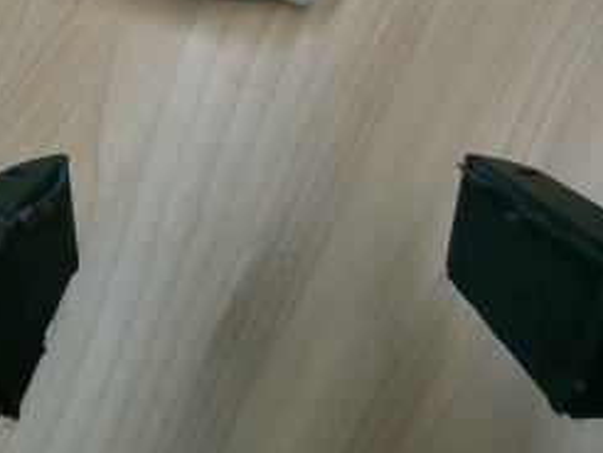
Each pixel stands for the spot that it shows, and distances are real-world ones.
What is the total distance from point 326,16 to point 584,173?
3.08 inches

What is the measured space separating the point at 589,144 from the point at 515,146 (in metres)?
0.016

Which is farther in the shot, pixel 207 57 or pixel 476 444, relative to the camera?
pixel 207 57

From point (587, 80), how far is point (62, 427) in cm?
15.8

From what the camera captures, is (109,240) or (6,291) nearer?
(6,291)

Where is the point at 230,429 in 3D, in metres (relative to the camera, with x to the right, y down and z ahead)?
(-0.017, 0.048, 0.127)

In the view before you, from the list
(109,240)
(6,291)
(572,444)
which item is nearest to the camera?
(6,291)

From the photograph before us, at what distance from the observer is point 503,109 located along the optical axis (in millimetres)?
141

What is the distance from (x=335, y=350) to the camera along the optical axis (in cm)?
13.0

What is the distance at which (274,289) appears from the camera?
0.135 m

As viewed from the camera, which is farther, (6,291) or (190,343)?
(190,343)

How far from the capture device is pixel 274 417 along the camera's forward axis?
0.127 meters

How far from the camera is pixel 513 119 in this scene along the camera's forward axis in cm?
14.0

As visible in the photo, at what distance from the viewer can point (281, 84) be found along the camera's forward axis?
14.9cm

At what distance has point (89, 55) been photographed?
159mm

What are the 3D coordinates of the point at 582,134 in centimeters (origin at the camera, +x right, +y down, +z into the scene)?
(6.7, -2.2, 13.8)

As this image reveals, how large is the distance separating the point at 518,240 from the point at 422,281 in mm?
45

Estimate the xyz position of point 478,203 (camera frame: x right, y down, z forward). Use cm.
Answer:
(3.0, -0.4, 9.7)

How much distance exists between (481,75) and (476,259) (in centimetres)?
6.6

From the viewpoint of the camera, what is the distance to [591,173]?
0.444 feet

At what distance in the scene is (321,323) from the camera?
13.2 centimetres

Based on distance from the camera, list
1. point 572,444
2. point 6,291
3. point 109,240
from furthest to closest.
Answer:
1. point 109,240
2. point 572,444
3. point 6,291

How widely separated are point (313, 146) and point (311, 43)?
32mm
